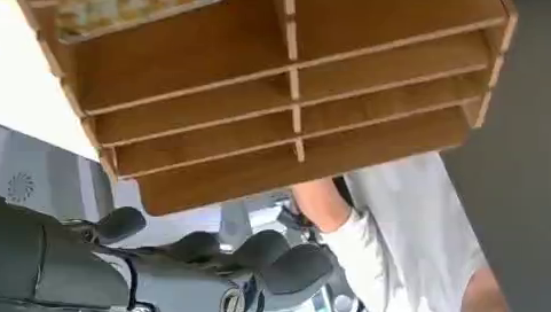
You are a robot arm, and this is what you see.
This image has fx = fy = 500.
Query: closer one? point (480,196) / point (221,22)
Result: point (221,22)
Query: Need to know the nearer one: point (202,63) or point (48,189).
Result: point (202,63)
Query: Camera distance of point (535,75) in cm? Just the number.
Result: 36.6
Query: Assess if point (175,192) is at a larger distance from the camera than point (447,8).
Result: Yes.
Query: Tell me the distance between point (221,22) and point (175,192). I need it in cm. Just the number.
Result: 10.5
